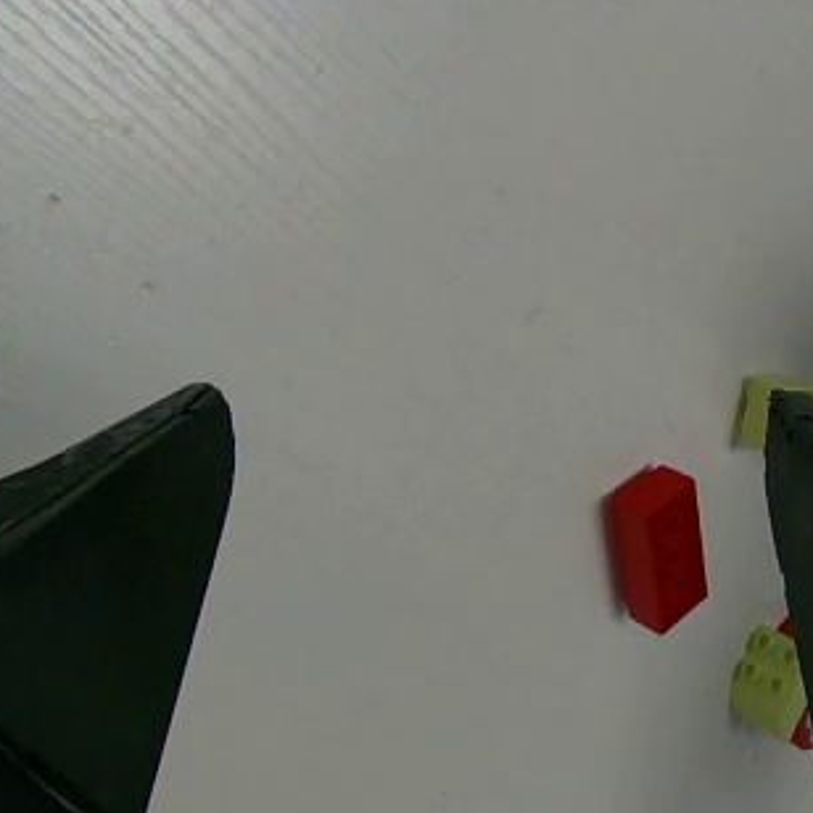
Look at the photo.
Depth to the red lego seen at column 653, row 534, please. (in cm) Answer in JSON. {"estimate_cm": 41.9}
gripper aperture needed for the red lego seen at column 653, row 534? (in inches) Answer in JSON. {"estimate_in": 1.5}
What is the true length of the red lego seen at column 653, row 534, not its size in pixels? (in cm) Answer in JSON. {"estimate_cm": 7.1}
